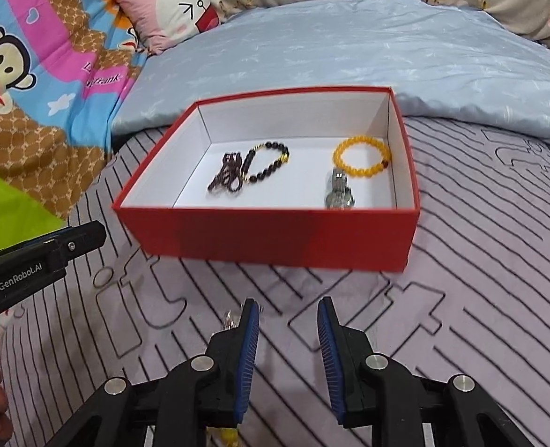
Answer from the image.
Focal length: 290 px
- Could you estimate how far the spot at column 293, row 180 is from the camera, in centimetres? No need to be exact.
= 29
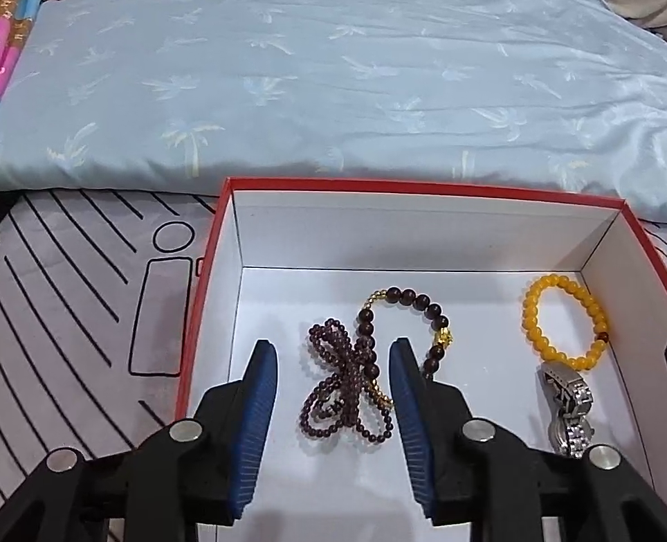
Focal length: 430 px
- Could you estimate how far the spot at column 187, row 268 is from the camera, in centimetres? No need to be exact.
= 24
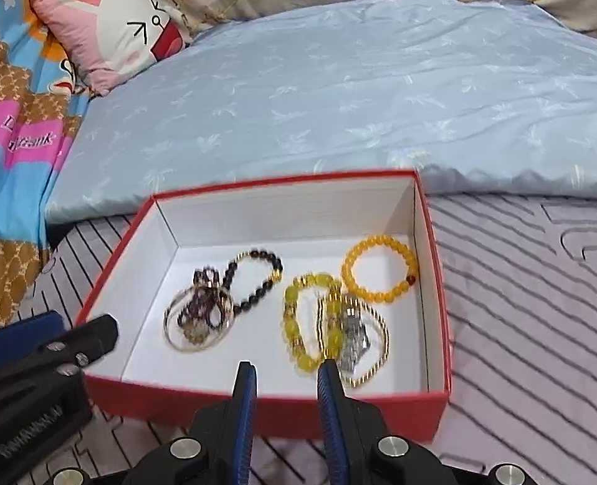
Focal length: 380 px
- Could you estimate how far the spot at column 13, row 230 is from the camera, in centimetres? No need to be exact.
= 41
